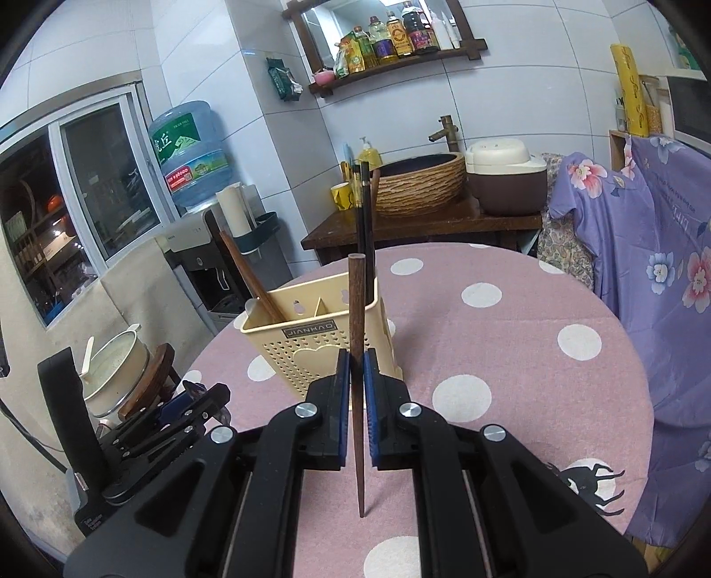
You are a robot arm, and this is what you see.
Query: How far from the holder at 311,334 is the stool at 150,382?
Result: 501 mm
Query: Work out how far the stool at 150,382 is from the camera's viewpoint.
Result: 459 mm
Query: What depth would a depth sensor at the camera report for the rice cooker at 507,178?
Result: 558 mm
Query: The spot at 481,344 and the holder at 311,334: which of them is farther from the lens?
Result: the spot at 481,344
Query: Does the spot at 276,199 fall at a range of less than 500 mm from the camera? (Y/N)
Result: N
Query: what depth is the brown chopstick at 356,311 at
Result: 112 mm
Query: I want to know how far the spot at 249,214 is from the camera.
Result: 830 mm
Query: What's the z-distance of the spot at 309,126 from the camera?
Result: 1005 mm
